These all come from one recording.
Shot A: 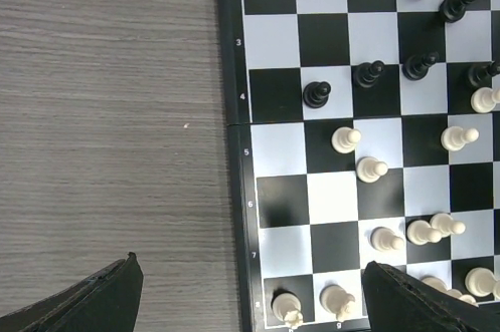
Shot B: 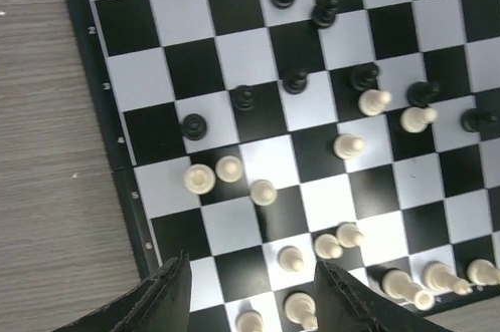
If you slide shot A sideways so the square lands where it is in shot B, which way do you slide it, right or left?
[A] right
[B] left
[B] left
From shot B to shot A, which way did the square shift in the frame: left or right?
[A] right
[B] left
[A] right
